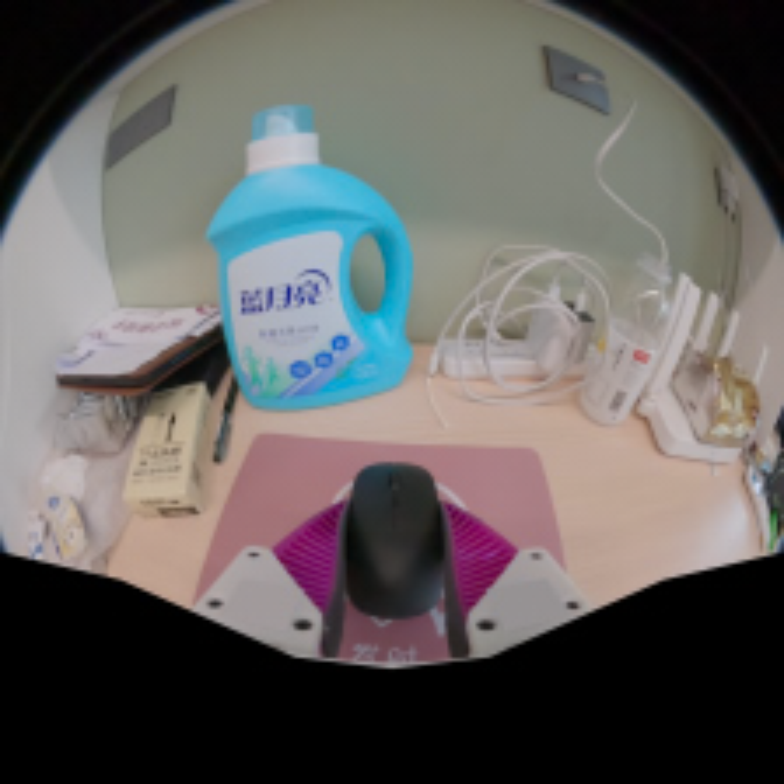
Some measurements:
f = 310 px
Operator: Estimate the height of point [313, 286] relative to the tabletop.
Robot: It's 12.5 centimeters up.
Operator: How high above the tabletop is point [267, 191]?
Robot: It's 20.4 centimeters up.
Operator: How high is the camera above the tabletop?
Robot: It's 20.6 centimeters up.
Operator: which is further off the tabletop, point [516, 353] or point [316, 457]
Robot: It's point [516, 353].
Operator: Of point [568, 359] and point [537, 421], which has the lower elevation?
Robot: It's point [537, 421].
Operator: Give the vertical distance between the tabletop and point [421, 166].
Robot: Its height is 22.1 centimeters.
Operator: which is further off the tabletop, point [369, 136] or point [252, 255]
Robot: Point [369, 136] is higher.
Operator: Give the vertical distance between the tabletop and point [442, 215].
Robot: Its height is 16.5 centimeters.
